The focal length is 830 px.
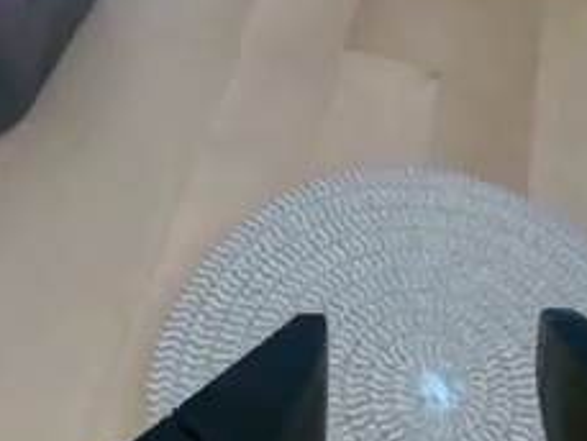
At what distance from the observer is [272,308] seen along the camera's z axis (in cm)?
31.2

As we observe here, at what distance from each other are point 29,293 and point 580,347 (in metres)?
0.26

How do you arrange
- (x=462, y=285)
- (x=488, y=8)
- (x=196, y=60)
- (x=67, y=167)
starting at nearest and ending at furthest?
(x=462, y=285) → (x=67, y=167) → (x=196, y=60) → (x=488, y=8)

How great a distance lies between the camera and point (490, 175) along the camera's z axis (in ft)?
1.19

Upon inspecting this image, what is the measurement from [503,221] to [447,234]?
0.03 m

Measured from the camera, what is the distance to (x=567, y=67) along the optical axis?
403 millimetres

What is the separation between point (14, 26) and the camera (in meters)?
0.32

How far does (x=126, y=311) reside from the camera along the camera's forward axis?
1.034ft

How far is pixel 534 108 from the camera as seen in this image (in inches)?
15.18

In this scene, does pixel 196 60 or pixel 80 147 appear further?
pixel 196 60

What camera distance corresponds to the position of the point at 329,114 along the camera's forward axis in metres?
0.38

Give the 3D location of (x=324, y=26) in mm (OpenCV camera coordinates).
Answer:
(16, -95, 406)

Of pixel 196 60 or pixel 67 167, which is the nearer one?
pixel 67 167

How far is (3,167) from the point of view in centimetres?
34.8

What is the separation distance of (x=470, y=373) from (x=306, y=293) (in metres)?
0.07

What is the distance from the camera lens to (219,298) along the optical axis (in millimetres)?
314

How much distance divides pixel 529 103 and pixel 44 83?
0.22 meters

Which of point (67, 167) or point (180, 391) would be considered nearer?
point (180, 391)

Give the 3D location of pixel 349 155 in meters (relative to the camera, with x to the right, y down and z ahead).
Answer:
(0.025, -0.029, 0.363)

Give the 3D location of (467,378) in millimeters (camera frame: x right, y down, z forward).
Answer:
(64, 57, 302)

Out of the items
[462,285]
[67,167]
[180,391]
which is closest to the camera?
[180,391]

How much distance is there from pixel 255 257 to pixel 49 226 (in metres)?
0.08
